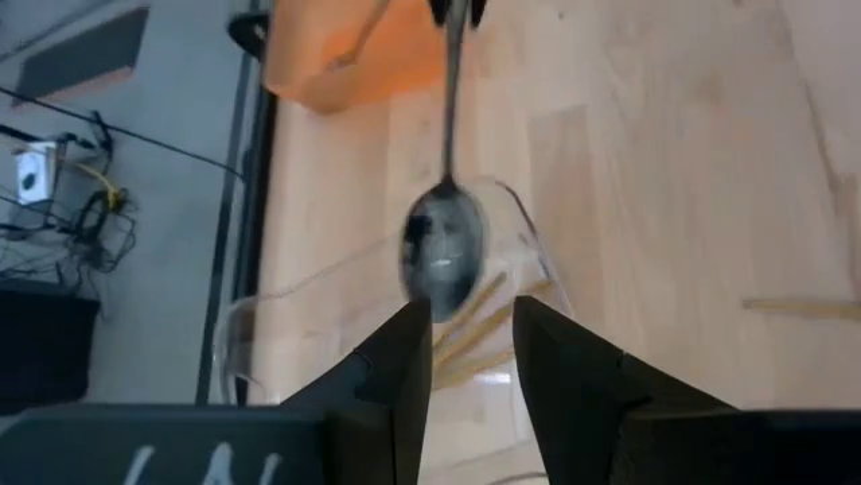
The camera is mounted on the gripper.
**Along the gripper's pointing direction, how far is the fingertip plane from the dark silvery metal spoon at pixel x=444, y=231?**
around 10.4 cm

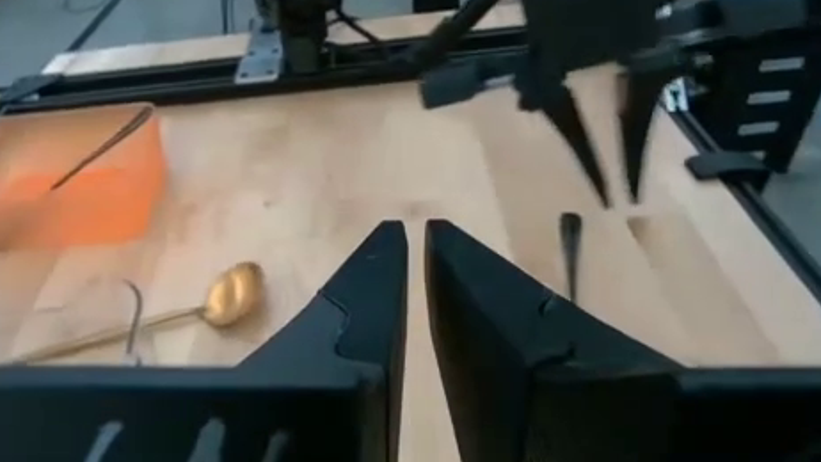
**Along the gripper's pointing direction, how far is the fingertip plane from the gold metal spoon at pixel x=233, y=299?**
around 25.1 cm

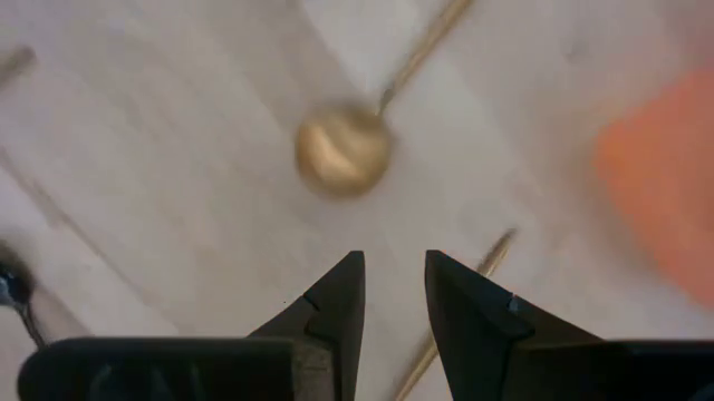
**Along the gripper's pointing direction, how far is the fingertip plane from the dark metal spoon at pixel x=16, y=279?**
around 9.7 cm

